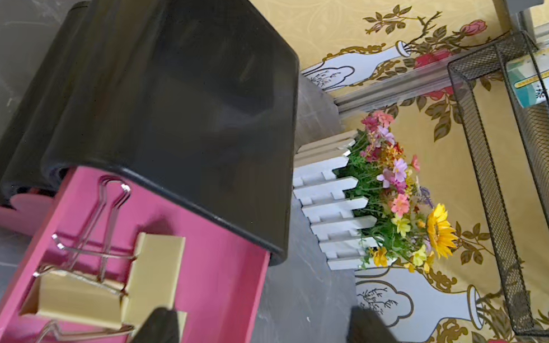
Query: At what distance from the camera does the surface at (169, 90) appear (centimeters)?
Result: 23.2 centimeters
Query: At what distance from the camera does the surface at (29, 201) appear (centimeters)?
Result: 23.6 centimeters
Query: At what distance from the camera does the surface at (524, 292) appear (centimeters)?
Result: 66.8 centimeters
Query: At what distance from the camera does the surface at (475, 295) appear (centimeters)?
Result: 72.5 centimeters
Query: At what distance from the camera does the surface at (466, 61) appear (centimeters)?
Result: 73.1 centimeters
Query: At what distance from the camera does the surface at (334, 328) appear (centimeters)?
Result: 69.1 centimeters
